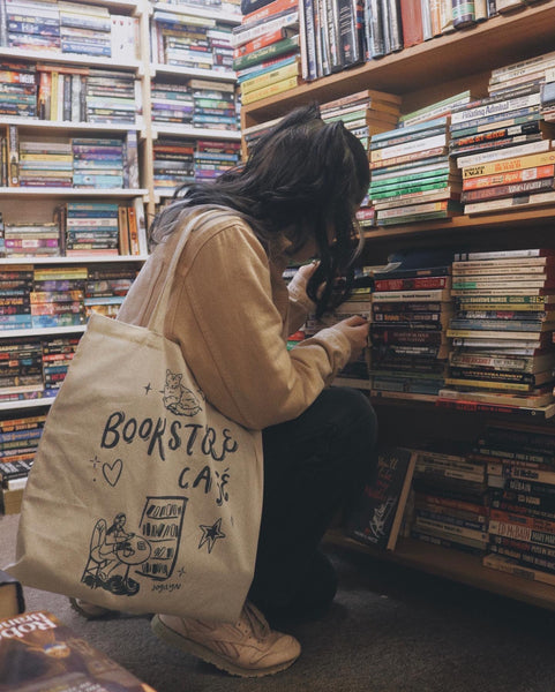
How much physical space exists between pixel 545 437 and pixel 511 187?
1.57ft

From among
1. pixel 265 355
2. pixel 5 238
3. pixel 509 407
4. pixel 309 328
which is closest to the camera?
pixel 265 355

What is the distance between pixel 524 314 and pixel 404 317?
0.24m

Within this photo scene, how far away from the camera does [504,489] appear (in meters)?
1.35

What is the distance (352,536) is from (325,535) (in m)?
0.11

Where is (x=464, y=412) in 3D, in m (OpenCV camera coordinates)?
(0.44, 0.16, 1.58)

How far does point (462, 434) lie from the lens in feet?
5.24

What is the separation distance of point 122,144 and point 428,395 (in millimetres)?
1905

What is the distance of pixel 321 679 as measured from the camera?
1.09 meters

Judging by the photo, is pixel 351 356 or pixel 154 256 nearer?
pixel 154 256

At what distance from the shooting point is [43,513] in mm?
861

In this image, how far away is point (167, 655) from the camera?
3.86 ft

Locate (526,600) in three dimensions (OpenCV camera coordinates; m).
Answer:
(0.46, 0.47, 1.24)

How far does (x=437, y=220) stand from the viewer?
1.34 meters

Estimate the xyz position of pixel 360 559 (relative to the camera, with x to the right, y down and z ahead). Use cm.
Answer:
(20, 51, 160)

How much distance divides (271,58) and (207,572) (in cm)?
122

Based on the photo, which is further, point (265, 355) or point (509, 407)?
point (509, 407)

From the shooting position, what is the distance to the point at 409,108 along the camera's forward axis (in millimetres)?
1613

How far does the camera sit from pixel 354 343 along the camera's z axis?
4.18 feet

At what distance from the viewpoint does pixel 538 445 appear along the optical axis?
1.29m

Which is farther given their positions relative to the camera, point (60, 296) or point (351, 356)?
point (60, 296)

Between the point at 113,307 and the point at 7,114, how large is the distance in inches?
32.5

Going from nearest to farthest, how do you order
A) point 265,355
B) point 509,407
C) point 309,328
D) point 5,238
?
point 265,355, point 509,407, point 309,328, point 5,238
